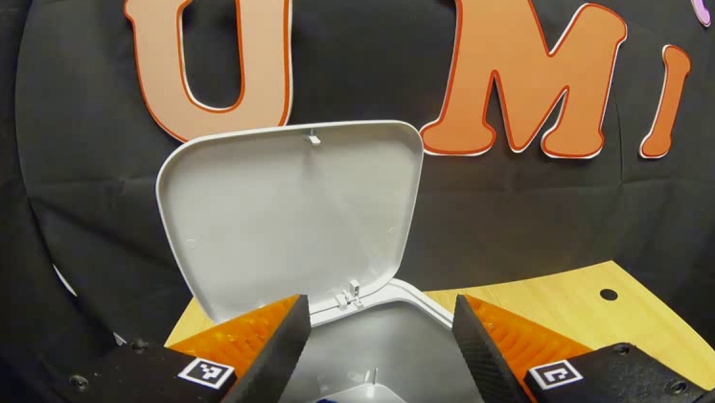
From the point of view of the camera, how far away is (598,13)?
29.5 cm

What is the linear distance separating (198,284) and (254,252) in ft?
0.193

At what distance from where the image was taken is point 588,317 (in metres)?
0.509

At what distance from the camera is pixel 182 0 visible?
0.294 m

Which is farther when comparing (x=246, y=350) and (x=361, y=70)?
(x=361, y=70)

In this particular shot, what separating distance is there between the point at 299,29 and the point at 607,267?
98.9 cm

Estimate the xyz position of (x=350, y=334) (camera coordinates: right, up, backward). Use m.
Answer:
(-0.012, -0.191, -0.356)

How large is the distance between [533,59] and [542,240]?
42.1cm

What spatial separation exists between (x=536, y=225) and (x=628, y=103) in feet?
1.129

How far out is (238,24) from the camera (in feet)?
1.037

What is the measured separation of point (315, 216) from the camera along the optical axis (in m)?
0.246

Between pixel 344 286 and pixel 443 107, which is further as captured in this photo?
pixel 443 107

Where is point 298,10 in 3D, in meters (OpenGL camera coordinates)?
(-0.081, 0.270, -0.312)

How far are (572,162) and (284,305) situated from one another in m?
0.541

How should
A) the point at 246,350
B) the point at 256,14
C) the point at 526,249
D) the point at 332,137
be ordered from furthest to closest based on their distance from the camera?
the point at 526,249, the point at 256,14, the point at 332,137, the point at 246,350

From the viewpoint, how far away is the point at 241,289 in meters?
0.249

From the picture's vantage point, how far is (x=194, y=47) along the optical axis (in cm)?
34.0

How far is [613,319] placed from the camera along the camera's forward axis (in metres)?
0.478

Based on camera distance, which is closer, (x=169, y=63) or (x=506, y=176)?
(x=169, y=63)

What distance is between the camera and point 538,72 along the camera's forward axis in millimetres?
356

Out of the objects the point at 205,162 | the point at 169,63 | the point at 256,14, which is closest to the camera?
the point at 205,162

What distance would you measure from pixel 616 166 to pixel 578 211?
140 mm

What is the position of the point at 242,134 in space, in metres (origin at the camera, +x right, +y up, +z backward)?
(-0.069, 0.043, -0.171)
